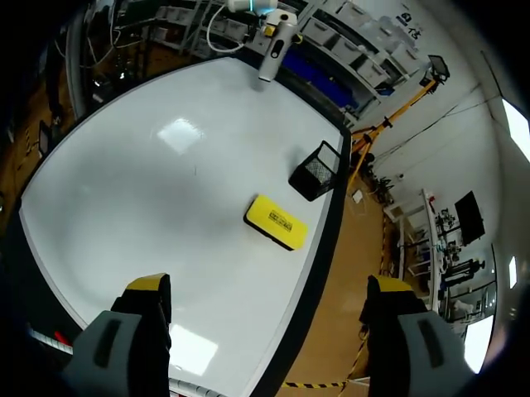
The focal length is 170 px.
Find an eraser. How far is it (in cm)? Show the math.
Pixel: (275, 222)
Edges: (250, 205), (304, 241)
Apparent span = sqrt((304 - 250)^2 + (241 - 205)^2) = 65 px
Physical span: about 11.2 cm
Depth = focal length * physical span / apparent span = 170 * 11.2 / 65 = 29.3 cm
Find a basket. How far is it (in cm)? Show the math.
Pixel: (315, 175)
Edges: (305, 160), (333, 188)
Apparent span = sqrt((333 - 305)^2 + (188 - 160)^2) = 40 px
Physical span: about 7.7 cm
Depth = focal length * physical span / apparent span = 170 * 7.7 / 40 = 32.7 cm
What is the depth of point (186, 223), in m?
0.241
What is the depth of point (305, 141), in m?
0.472
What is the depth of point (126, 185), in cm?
21.1
